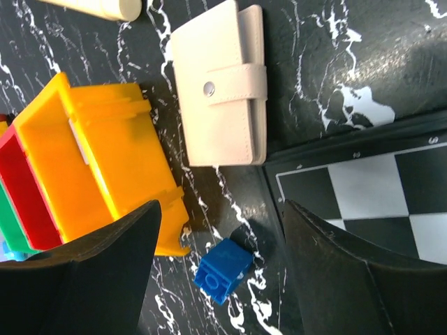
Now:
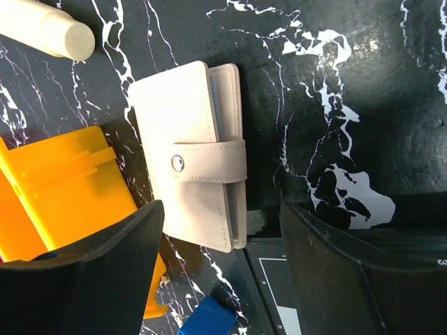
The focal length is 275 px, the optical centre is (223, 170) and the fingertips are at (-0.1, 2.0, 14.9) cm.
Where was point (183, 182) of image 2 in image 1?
[212, 105]
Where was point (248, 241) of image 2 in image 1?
[267, 159]
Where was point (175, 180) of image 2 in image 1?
[206, 105]
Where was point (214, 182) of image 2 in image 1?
[239, 99]
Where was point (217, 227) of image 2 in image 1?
[241, 142]
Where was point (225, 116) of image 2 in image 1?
[249, 47]
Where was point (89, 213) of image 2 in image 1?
[127, 152]
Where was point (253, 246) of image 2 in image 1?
[271, 164]
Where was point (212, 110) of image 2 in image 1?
[239, 37]
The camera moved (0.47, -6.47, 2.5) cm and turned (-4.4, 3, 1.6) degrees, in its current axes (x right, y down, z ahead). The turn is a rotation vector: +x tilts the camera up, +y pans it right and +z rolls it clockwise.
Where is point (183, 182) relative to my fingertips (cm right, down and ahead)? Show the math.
In image 1: (212, 105)
Lens distortion: small
Without the rotation = (212, 105) rotated by (4.4, -3, -1.6) degrees = (195, 83)
Disparity in y = 83 - 182 = -99 px
Pixels from centre = 83 - 170 = -87 px
Depth = (focal length × move down - pixels from centre × move ahead) / disparity = (275 × (-6.47) - (-87) × 2.5) / (-99) = (-1779.25 - (-217.5)) / (-99) = -1561.75 / (-99) = 15.8 cm
Right of the camera = (x - centre x) × depth / focal length = (183 - 223) × 15.8 / 275 = -2.3 cm
Down from the camera = (y - centre y) × depth / focal length = (182 - 170) × 15.8 / 275 = 0.7 cm
From the fingertips = (right, down, depth) - fingertips = (-2.3, 0.7, 15.8) - (-0.1, 2.0, 14.9) = (-2.2, -1.3, 0.9) cm
Between the fingers? no
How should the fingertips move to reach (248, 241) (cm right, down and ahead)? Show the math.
In image 1: (267, 159)
Lens distortion: small
Without the rotation = (267, 159) rotated by (4.4, -3, -1.6) degrees = (252, 137)
Disparity in y = 137 - 241 = -104 px
Pixels from centre = 137 - 170 = -33 px
Depth = (focal length × move down - pixels from centre × move ahead) / disparity = (275 × (-6.47) - (-33) × 2.5) / (-104) = (-1779.25 - (-82.5)) / (-104) = -1696.75 / (-104) = 16.3 cm
Right of the camera = (x - centre x) × depth / focal length = (248 - 223) × 16.3 / 275 = 1.5 cm
Down from the camera = (y - centre y) × depth / focal length = (241 - 170) × 16.3 / 275 = 4.2 cm
From the fingertips = (right, down, depth) - fingertips = (1.5, 4.2, 16.3) - (-0.1, 2.0, 14.9) = (1.6, 2.2, 1.4) cm
Between the fingers? no
